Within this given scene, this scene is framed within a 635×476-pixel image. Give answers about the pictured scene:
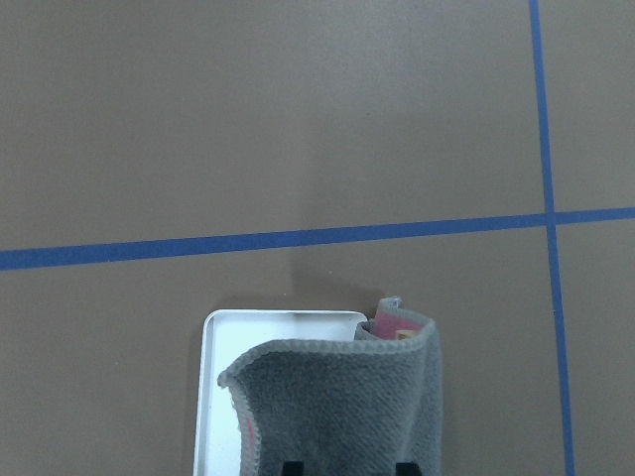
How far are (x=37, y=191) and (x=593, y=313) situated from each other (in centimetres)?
42.0

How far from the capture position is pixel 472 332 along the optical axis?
343mm

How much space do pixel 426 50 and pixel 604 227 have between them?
0.224 m

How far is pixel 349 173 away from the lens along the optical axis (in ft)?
1.011

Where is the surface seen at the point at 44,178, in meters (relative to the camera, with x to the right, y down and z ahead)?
(-0.143, -0.033, 0.240)

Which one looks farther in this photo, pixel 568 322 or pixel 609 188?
pixel 609 188

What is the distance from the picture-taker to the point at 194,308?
0.877ft

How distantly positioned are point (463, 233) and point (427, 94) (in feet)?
0.344

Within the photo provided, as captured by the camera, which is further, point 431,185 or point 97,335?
point 431,185

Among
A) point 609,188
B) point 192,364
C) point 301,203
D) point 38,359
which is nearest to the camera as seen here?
point 38,359

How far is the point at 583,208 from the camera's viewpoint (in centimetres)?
39.2

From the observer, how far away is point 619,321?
40.5cm

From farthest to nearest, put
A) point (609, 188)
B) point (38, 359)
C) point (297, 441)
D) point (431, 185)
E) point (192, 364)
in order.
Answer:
1. point (609, 188)
2. point (431, 185)
3. point (192, 364)
4. point (38, 359)
5. point (297, 441)

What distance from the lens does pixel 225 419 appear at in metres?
0.271

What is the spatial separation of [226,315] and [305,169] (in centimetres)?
10.4

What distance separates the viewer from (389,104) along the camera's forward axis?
0.322 metres

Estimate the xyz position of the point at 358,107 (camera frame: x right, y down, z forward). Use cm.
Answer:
(2.7, -9.0, 31.2)

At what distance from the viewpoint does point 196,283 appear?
26.8 cm

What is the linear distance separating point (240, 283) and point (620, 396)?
35.5 cm

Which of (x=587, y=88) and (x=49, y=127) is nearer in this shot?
(x=49, y=127)

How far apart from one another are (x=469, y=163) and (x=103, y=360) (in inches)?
10.96

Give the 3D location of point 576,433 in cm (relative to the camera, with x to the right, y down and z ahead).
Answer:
(21.5, 16.1, 38.1)

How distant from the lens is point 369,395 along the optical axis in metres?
0.163
